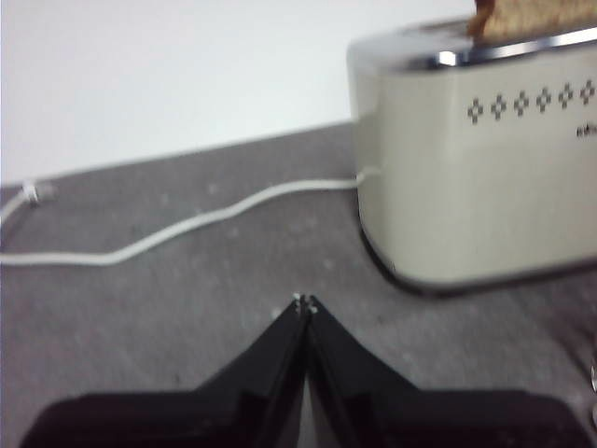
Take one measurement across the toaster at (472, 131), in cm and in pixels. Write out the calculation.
Real span ~ 16.0 cm
Opposite edges: (472, 39), (472, 284)
Apparent span = 284 - 39 = 245 px
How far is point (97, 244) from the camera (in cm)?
49.0
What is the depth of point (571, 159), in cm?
25.8
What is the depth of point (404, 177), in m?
0.273
